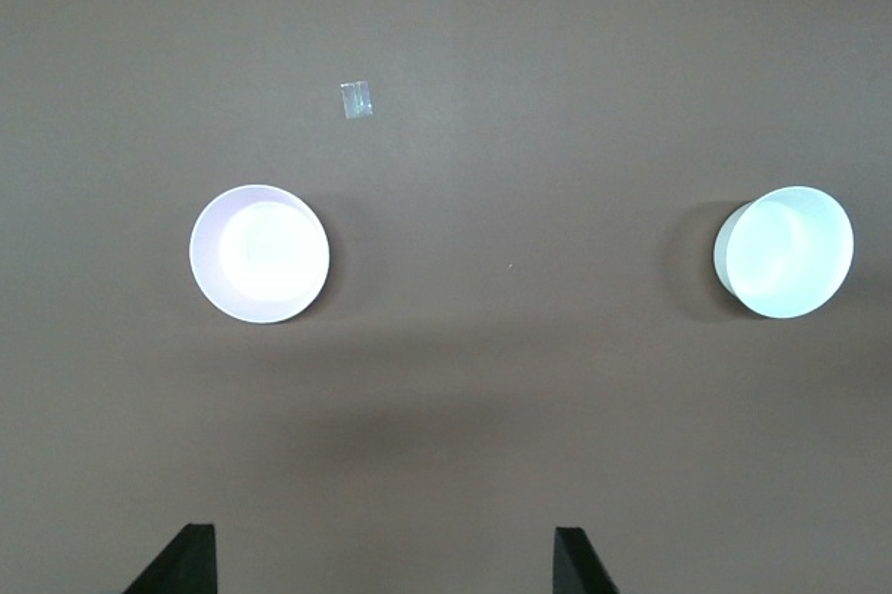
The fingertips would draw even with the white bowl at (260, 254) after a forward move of 38.2 cm.
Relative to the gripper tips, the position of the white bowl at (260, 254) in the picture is higher.
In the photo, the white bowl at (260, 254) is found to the left of the gripper.
